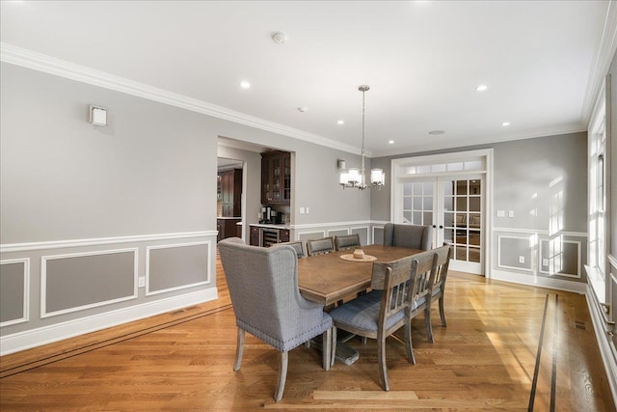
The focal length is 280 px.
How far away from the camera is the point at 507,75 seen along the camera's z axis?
8.70 feet

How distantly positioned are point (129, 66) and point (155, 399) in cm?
271

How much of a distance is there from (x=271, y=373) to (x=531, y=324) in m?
2.76

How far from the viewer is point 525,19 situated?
1.89m

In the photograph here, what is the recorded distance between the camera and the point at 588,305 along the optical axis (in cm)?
345

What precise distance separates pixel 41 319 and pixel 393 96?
4024 mm

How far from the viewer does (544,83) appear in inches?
110

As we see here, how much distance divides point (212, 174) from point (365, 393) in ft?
9.41

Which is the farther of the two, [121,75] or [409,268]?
[121,75]

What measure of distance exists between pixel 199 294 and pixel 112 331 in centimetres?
95

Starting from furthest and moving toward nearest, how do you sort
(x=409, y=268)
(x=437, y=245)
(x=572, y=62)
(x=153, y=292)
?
1. (x=437, y=245)
2. (x=153, y=292)
3. (x=572, y=62)
4. (x=409, y=268)

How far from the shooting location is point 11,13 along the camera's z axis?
188cm

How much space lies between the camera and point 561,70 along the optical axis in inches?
100

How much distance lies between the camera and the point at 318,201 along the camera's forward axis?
5.09m

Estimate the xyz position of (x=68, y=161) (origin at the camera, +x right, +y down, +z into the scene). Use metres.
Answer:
(-2.19, -0.41, 2.57)

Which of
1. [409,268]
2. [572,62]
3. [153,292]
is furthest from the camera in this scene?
[153,292]

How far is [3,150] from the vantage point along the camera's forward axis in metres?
2.26

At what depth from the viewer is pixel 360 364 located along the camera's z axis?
7.26 feet

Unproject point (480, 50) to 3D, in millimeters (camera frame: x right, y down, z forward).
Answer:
(1376, -1241, 2246)

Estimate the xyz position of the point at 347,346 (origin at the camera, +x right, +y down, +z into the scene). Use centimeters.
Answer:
(34, 121, 242)

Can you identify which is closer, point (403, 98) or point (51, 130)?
point (51, 130)

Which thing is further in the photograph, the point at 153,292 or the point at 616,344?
the point at 153,292

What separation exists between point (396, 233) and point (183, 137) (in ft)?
9.58
